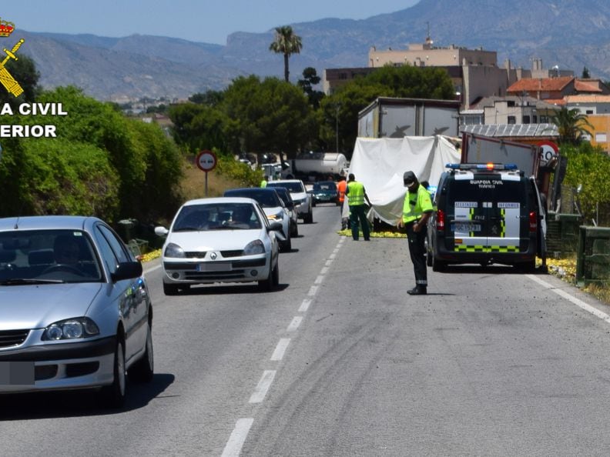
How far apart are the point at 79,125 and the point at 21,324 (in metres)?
26.8

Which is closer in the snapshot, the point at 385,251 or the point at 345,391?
the point at 345,391

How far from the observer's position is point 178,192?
49255mm

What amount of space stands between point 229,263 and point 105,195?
14438 mm

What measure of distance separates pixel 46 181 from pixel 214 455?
67.6 feet

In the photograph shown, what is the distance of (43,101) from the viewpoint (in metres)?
35.8

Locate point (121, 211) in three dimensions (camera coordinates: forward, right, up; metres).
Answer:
(37.91, -5.78, 0.52)

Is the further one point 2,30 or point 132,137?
point 132,137

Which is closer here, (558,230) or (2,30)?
(558,230)

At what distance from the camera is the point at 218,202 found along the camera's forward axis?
68.6 feet

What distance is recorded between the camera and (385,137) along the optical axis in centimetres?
3854

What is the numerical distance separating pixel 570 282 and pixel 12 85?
143ft

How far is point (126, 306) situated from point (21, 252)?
102 cm

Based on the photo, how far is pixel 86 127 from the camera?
35.2 metres

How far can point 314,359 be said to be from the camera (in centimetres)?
1210

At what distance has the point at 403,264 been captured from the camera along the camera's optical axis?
26.5 m

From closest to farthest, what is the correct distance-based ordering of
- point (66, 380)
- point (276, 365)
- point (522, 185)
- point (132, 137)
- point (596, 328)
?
point (66, 380) < point (276, 365) < point (596, 328) < point (522, 185) < point (132, 137)

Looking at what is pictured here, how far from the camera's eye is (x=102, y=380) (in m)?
9.13

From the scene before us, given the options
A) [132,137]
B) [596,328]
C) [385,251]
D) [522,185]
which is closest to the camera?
[596,328]

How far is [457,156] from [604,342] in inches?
918

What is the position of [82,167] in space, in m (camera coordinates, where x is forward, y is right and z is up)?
(31.46, -5.82, 1.60)

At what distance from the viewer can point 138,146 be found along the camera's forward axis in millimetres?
40160

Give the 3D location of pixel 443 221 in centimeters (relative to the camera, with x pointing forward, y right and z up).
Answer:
(2394, 274, 13)
